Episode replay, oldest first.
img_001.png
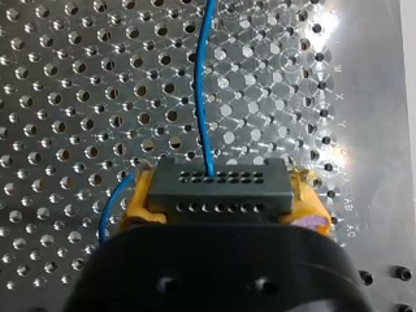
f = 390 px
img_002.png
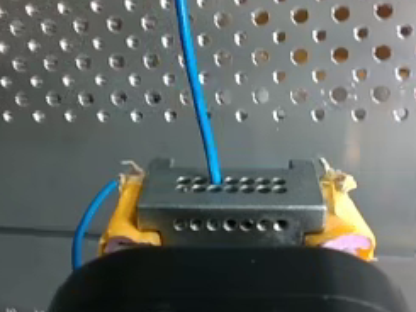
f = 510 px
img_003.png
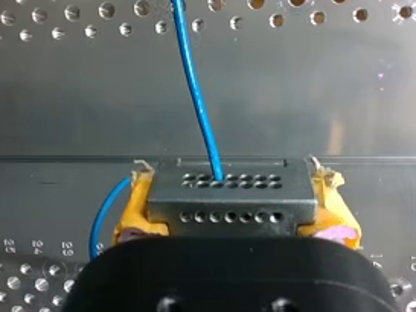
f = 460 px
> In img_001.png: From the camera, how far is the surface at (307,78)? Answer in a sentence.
I'd say 0.283 meters.
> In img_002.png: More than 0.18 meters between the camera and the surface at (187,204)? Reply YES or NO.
NO
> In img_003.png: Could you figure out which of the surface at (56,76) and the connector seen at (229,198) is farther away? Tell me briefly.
The surface at (56,76).
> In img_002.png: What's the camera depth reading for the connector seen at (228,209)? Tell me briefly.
Roughly 0.115 meters.
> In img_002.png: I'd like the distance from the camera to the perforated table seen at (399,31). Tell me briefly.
About 0.246 meters.
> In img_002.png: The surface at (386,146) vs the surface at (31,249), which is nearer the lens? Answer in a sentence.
The surface at (386,146) is nearer the lens.
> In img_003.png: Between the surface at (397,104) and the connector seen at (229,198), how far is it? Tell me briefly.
0.140 meters
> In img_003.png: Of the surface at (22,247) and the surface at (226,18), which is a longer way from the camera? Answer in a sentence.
The surface at (22,247) sits farther back.
